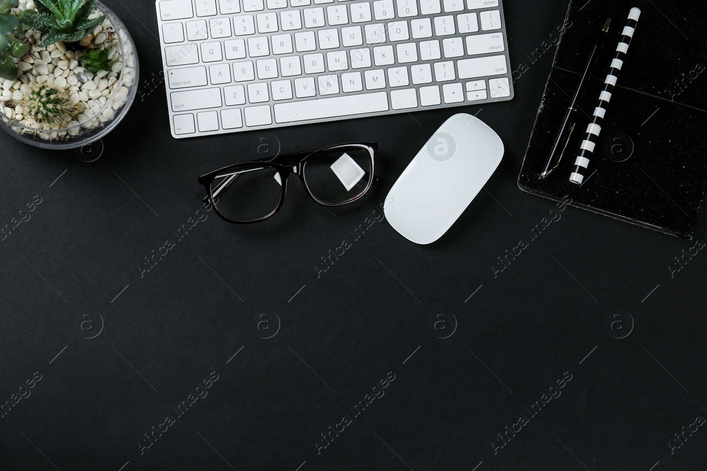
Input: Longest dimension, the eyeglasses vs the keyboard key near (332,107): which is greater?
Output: The eyeglasses.
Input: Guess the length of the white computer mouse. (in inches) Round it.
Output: About 4 in.
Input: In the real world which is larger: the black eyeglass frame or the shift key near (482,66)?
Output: The black eyeglass frame.
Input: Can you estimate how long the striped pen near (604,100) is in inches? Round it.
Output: About 6 in.
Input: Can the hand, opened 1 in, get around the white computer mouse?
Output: No.
